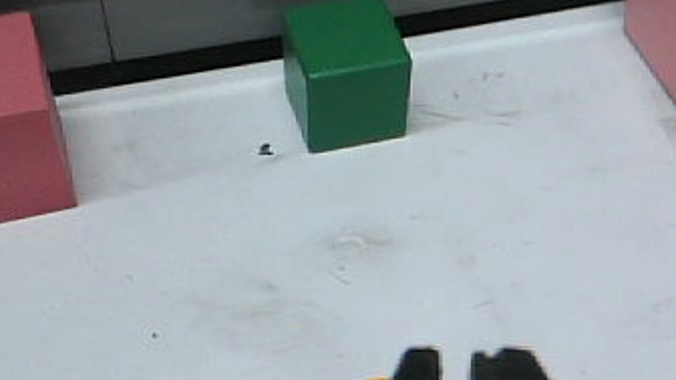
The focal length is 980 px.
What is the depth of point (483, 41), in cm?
52.9
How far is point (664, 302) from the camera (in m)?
0.428
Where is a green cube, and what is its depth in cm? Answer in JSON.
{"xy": [345, 49], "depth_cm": 44.1}
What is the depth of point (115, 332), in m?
0.389
